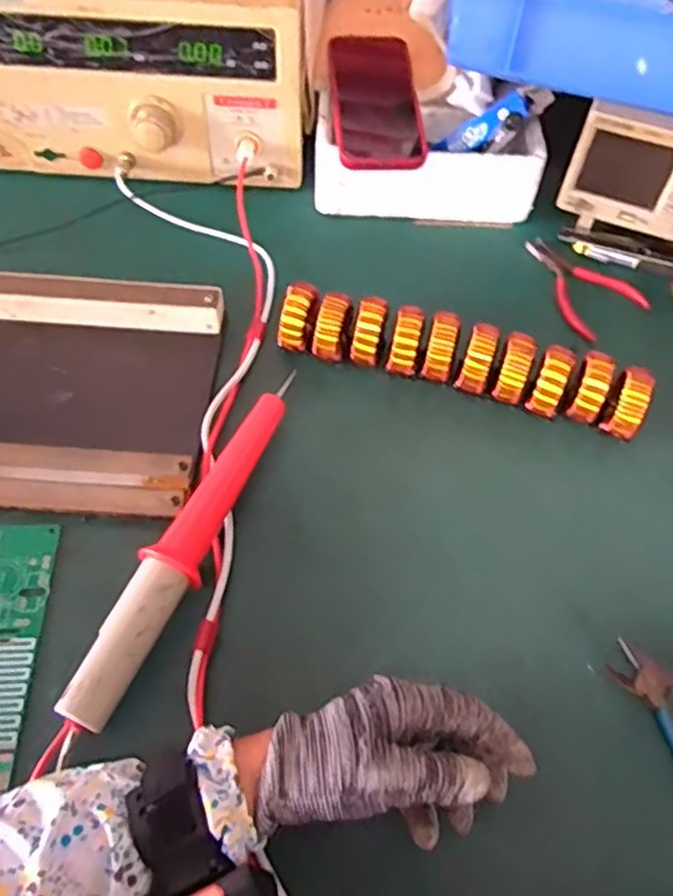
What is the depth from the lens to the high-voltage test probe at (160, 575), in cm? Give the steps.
Edges: (293, 373), (96, 733)
Real size across the line of sight ≈ 27.0 cm
Size in the image = √((293 - 96)² + (733 - 373)²) = 410 px
Focal length ≈ 660 px
Distance = focal length · real size / size in the image = 660 · 27.0 / 410 = 43.5 cm
